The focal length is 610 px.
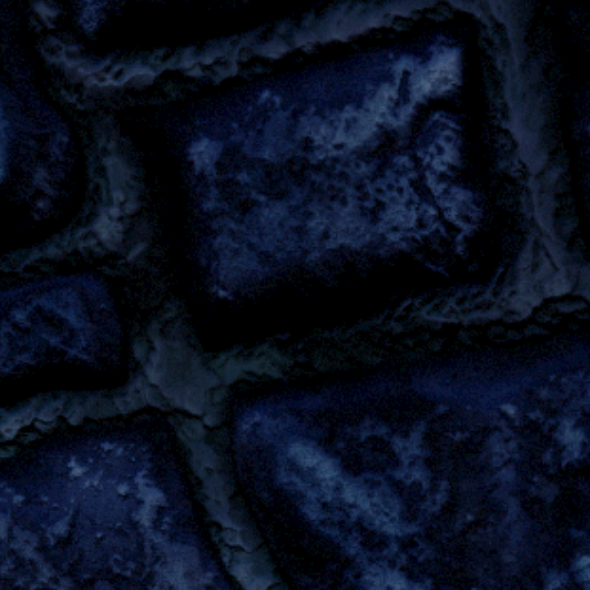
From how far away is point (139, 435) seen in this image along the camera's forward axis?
34.1 inches

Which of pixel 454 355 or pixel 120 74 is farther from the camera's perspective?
pixel 454 355

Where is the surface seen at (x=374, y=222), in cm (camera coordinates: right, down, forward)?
(10, -10, 82)

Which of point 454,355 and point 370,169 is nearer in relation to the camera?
point 370,169

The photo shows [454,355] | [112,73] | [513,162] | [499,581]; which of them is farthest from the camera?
[499,581]

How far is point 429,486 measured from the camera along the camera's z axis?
911mm

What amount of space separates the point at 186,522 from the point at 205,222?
43 centimetres

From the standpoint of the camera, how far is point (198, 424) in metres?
0.87

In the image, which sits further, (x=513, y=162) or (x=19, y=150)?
(x=513, y=162)

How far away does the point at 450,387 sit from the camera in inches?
34.7

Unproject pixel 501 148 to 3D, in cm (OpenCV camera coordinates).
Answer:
(27, -20, 81)

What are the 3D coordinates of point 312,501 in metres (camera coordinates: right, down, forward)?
(0.02, 0.28, 0.91)

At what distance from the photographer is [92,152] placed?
0.77 meters

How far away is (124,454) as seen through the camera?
87cm

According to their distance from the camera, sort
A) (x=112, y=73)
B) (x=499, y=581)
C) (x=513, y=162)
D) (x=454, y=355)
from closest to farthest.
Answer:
(x=112, y=73)
(x=513, y=162)
(x=454, y=355)
(x=499, y=581)

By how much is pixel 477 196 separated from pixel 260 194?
29 cm

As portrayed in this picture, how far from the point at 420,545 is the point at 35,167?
2.46ft

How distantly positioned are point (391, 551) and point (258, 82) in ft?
2.23

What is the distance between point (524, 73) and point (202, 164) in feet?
1.45

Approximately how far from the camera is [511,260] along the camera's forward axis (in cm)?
85

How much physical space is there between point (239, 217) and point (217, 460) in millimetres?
342

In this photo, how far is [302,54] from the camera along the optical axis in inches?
30.0

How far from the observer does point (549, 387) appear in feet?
2.92
